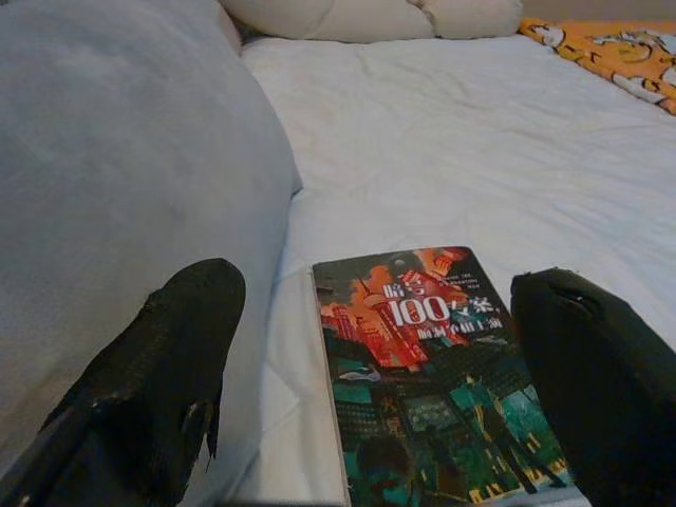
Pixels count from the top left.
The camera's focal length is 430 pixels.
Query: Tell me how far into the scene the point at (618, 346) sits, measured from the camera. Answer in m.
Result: 0.066 m
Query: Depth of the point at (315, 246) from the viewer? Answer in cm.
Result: 39.9 cm
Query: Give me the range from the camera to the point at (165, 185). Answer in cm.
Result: 18.6 cm
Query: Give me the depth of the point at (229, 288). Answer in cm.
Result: 9.5 cm
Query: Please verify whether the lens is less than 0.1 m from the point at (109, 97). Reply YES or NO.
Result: NO
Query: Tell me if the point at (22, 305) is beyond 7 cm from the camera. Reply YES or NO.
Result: YES
